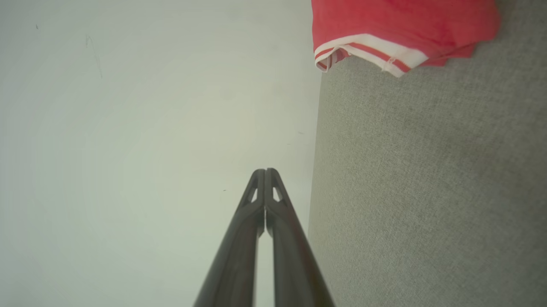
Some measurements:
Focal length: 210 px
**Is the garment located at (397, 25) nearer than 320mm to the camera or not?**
Yes

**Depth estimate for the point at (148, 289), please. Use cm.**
Roughly 74.8cm from the viewpoint.

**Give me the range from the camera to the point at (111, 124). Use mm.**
Looks like 545mm.

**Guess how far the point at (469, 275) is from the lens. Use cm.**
Maybe 13.0cm.

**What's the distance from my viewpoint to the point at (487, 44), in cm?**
Maybe 11.3cm.

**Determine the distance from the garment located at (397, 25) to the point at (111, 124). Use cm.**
65.5cm

